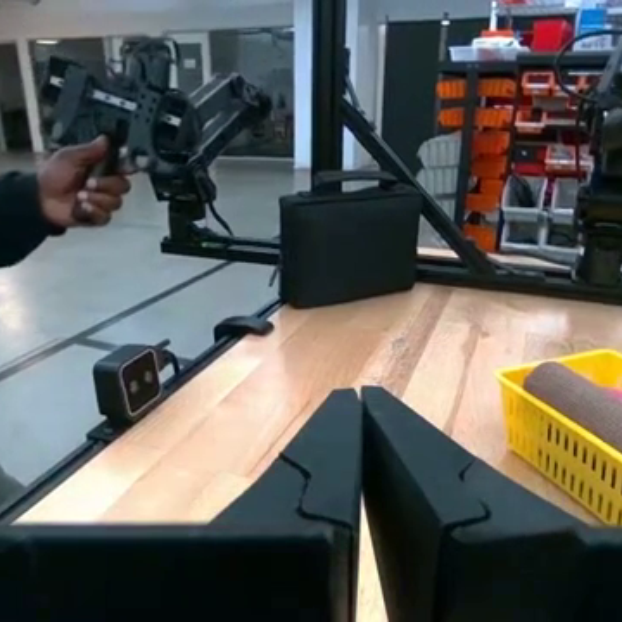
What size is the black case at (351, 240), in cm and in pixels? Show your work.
Actual size ≈ 16.7 cm
Edges: (351, 171), (351, 299)
Size in the image = 299 - 171 = 128 px
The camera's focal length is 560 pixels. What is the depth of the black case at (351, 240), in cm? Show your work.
Distance from the camera = focal length * actual size / size in the image = 560 * 16.7 / 128 = 73.1 cm
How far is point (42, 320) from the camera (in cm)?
254.3
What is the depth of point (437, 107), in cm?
261.0
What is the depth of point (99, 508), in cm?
35.4
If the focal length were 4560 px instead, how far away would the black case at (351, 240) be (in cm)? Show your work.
Distance from the camera = focal length * actual size / size in the image = 4560 * 16.7 / 128 = 594.9 cm
